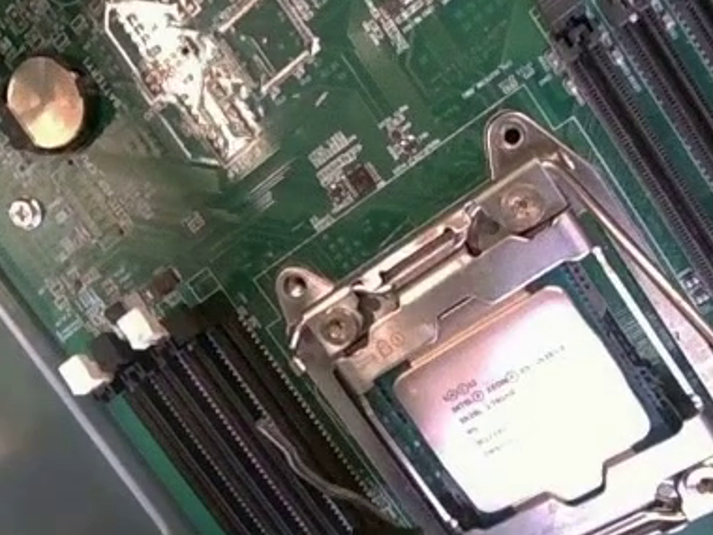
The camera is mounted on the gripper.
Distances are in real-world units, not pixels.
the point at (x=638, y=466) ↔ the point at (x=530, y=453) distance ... 0.022 m
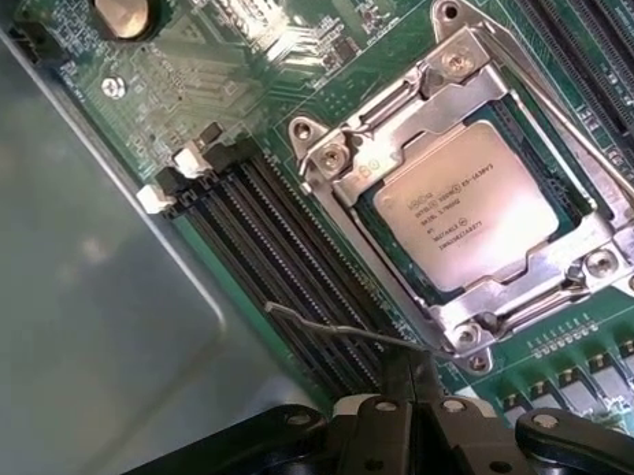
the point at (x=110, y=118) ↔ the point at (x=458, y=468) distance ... 0.163 m
